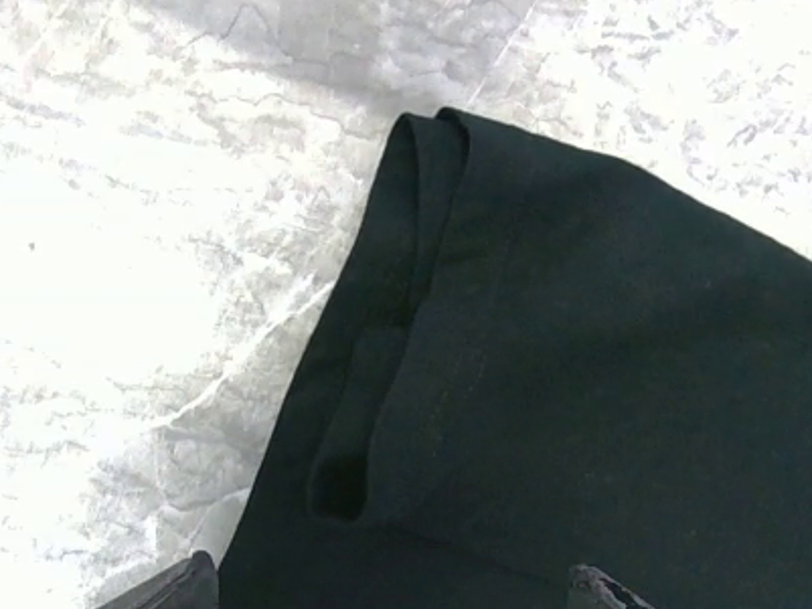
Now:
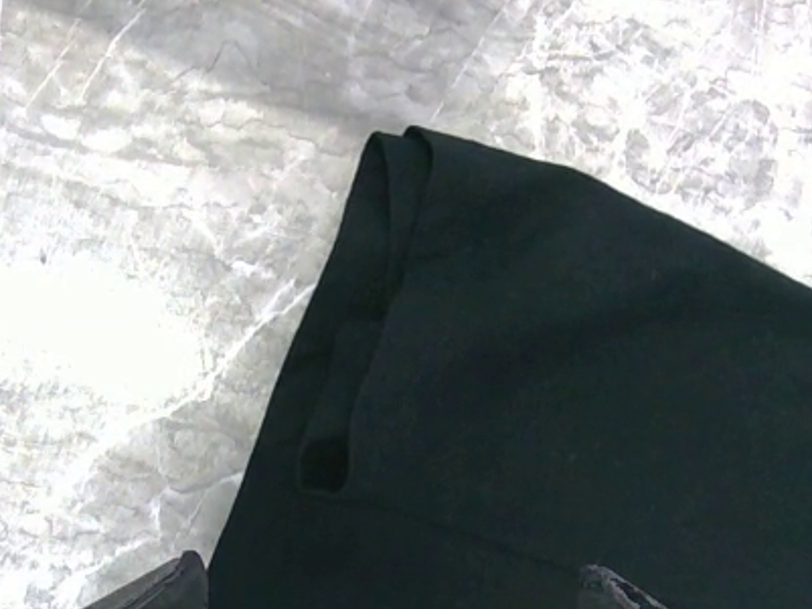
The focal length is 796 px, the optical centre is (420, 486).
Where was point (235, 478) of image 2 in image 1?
[241, 495]
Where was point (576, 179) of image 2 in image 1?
[626, 171]
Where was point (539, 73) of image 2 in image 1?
[591, 52]
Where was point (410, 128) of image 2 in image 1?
[443, 110]
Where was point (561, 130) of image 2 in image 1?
[613, 117]
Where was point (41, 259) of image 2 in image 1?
[29, 247]
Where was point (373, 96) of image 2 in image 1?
[407, 71]
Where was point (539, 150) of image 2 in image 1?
[587, 139]
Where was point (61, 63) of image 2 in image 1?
[58, 23]
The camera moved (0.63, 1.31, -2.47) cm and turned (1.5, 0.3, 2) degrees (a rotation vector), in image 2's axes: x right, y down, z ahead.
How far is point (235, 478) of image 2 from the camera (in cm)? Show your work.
Same point in image 1: (241, 495)
Lens distortion: small
Corrected for the turn = (241, 495) rotated by (-1.5, -0.3, -2) degrees = (237, 522)
Parallax in y = 522 - 478 = 44 px
Pixels from centre = 522 - 486 = 36 px
Depth = (focal length * move down - pixels from centre * move ahead) / parallax = (796 * 1.31 - 36 * (-2.47)) / 44 = (1042.76 - (-88.92)) / 44 = 1131.68 / 44 = 25.7 cm
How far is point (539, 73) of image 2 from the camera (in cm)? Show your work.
Same point in image 1: (591, 52)
Lens distortion: small
Corrected for the turn = (591, 52) rotated by (-1.5, -0.3, -2) degrees = (570, 74)
Parallax in x = 570 - 539 = 31 px
Pixels from centre = 570 - 420 = 150 px
Depth = (focal length * move right - pixels from centre * move ahead) / parallax = (796 * 0.63 - 150 * (-2.47)) / 31 = (501.48 - (-370.5)) / 31 = 871.98 / 31 = 28.1 cm
